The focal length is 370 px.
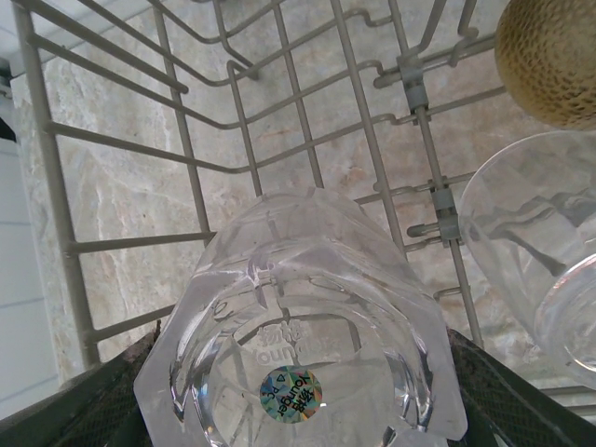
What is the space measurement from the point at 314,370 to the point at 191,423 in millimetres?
27

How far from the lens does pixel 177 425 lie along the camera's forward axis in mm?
69

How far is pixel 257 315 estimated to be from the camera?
75mm

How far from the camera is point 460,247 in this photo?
22.4 cm

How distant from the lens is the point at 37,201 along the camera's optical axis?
0.339 meters

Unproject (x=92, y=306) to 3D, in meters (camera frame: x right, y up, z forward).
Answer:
(-0.180, -0.072, 0.318)

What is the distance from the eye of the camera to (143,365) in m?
0.074

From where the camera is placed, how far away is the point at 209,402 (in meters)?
0.073

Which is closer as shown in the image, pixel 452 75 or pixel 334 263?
pixel 334 263

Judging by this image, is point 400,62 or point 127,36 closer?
point 400,62

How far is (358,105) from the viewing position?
245 mm

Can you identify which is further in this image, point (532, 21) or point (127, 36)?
point (127, 36)

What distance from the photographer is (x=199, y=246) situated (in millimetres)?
284

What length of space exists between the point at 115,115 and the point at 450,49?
26.4cm

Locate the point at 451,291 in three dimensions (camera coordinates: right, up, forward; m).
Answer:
(0.096, -0.041, 0.225)

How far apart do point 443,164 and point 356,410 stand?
0.186m

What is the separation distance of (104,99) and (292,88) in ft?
0.565
